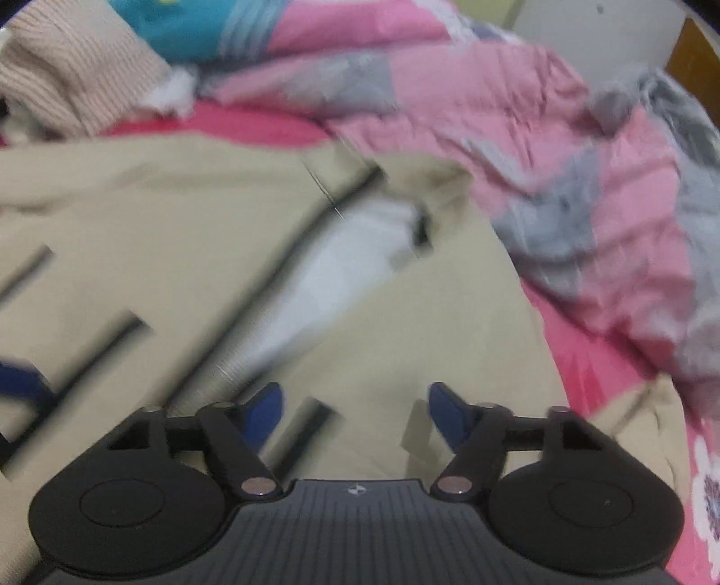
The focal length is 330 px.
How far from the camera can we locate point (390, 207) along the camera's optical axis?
0.973 feet

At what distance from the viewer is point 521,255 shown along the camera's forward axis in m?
0.32

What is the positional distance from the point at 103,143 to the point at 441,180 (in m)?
0.37

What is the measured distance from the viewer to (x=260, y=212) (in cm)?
26.2

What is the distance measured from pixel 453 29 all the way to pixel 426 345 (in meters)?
0.59

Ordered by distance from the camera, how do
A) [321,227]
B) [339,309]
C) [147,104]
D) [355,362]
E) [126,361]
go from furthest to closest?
[147,104]
[321,227]
[339,309]
[355,362]
[126,361]

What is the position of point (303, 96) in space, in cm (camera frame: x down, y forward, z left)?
(-30.3, 40.4, 7.6)

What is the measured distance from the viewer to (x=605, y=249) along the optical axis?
27.9cm

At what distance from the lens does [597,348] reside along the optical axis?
0.979ft

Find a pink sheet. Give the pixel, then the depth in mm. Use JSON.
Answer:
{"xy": [598, 368], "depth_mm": 281}

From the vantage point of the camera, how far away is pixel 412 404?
17.6 centimetres

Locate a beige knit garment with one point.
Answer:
(67, 67)

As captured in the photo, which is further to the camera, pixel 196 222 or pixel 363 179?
pixel 363 179

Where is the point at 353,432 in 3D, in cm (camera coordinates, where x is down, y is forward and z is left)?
(6.0, 15.9, 0.2)

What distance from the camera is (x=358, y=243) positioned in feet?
0.90

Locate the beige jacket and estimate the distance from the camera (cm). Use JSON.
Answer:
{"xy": [134, 202], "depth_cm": 22.2}

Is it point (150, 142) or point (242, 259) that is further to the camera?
point (150, 142)

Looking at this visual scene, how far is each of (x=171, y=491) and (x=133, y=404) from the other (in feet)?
0.35

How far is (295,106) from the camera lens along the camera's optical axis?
0.41 meters

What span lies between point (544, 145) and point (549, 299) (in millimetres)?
229
